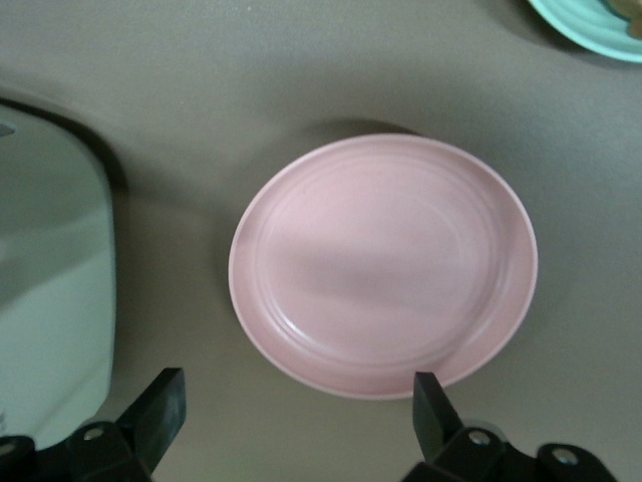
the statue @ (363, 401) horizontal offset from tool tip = Not visible
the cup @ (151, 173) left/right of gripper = No cup in view
Vertical direction from the gripper's centerline to the pink plate @ (382, 263) in wrist view = Up
